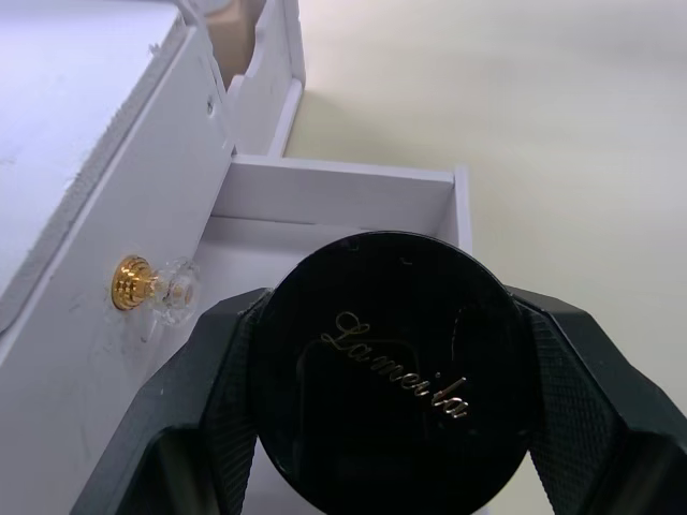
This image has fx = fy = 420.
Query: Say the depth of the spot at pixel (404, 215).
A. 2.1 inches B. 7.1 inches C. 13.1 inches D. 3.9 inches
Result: B. 7.1 inches
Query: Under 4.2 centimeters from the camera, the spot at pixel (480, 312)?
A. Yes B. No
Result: B. No
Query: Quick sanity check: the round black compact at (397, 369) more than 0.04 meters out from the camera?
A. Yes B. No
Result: A. Yes
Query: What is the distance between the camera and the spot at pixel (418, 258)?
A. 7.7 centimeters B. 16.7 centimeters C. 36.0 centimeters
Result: A. 7.7 centimeters
